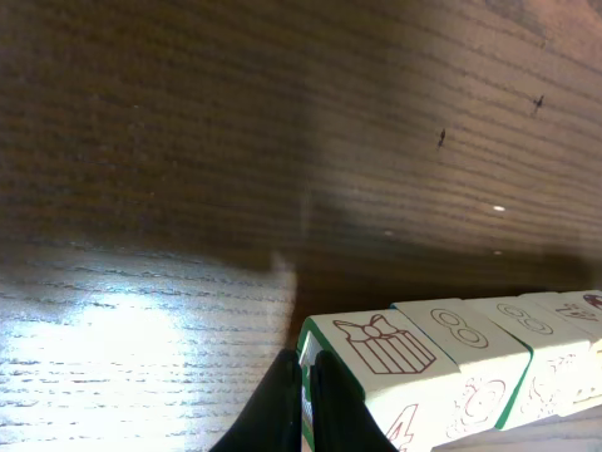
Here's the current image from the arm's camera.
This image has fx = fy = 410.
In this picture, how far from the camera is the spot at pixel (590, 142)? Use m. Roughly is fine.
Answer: Depth: 0.14 m.
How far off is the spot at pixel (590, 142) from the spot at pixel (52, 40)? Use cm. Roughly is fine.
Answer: Roughly 17 cm.
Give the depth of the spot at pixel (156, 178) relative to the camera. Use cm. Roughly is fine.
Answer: Roughly 9 cm from the viewpoint.
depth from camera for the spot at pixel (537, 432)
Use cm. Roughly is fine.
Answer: I'd say 21 cm.
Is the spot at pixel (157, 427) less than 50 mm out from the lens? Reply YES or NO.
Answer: NO
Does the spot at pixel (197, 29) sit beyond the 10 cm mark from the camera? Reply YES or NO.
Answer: NO
